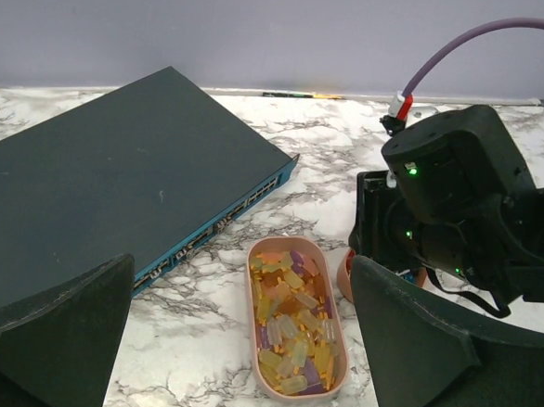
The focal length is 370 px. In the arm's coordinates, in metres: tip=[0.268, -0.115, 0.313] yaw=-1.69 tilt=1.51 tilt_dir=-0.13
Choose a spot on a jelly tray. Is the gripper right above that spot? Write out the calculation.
Jelly tray: pixel (278, 241)
Where the gripper would land: (213, 398)
Offset right in the image ≈ 0.071 m
Offset up in the image ≈ 0.180 m
Image right, in the arm's axes = (cos(yaw), sin(yaw)) = (cos(-1.69), sin(-1.69)) = (-0.119, -0.993)
Image up, in the arm's axes = (-sin(yaw), cos(yaw)) = (0.993, -0.119)
Move = offset right × image right + offset up × image up = 0.071 × (-0.119, -0.993) + 0.180 × (0.993, -0.119) = (0.170, -0.092) m
Goal = tip + move = (0.268, -0.115) + (0.170, -0.092) = (0.438, -0.207) m
Distance to move = √(0.170² + (-0.092)²) = 0.193 m
Lined up (within 0.02 m)? 0.193 ≥ 0.02, so no
